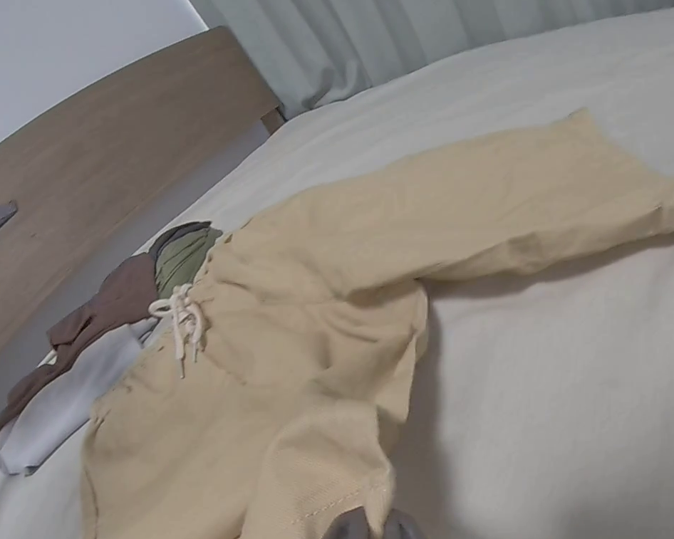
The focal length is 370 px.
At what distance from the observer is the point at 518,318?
0.170m

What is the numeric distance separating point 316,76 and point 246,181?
0.639 m

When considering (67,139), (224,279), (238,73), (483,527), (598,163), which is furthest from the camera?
(238,73)

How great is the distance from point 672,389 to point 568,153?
0.223 metres

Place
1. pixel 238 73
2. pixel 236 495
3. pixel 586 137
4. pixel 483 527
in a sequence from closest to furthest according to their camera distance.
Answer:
pixel 483 527, pixel 236 495, pixel 586 137, pixel 238 73

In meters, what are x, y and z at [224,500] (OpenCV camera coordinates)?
(-0.058, 0.112, 0.158)

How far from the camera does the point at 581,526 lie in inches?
3.33

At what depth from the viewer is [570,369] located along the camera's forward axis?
0.439ft

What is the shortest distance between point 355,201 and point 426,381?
221mm

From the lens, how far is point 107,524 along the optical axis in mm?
186

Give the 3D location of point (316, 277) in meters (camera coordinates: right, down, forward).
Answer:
(-0.015, 0.006, 0.277)

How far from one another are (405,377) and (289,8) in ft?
4.528

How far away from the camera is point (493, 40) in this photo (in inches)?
37.42

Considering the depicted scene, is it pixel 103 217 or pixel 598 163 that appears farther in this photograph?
pixel 103 217

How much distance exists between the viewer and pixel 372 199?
1.132 feet

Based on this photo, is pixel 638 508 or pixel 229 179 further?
pixel 229 179

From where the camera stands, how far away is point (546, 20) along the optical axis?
0.837 metres

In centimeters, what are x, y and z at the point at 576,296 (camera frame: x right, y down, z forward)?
(11.8, 1.1, 16.0)

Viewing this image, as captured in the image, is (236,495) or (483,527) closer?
(483,527)

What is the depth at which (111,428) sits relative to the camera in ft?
0.976

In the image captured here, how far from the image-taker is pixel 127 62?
43.04 inches

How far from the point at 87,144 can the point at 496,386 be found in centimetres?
119.0

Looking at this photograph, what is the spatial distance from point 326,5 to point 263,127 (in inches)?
19.70
